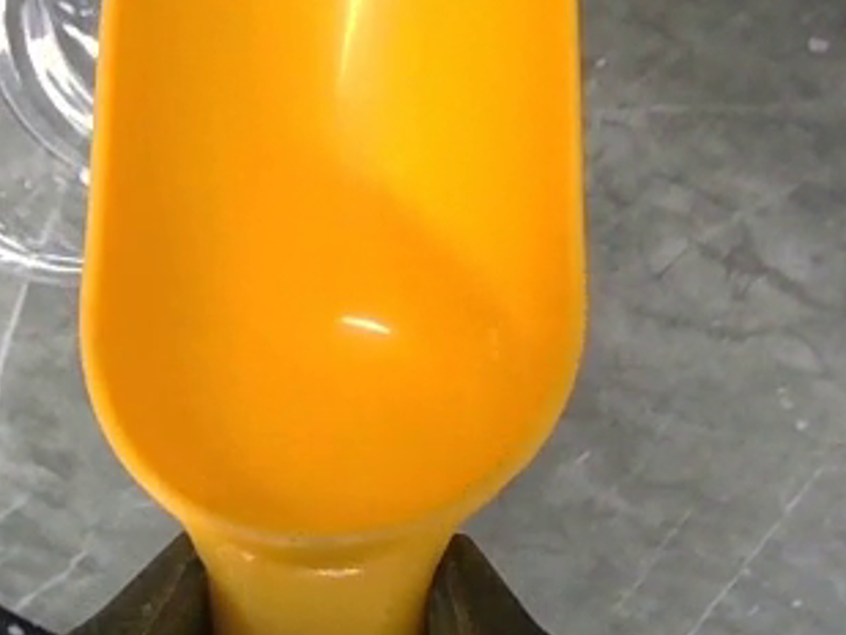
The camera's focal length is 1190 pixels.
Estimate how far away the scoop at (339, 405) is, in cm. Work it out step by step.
True size ≈ 5.0 cm
Opposite edges: (97, 405), (562, 405)
Size in the image = 562 - 97 = 465 px
Distance from the camera = focal length × true size / size in the image = 1190 × 5.0 / 465 = 12.8 cm
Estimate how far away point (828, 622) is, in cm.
33.4
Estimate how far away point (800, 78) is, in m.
0.270
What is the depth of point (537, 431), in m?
0.130
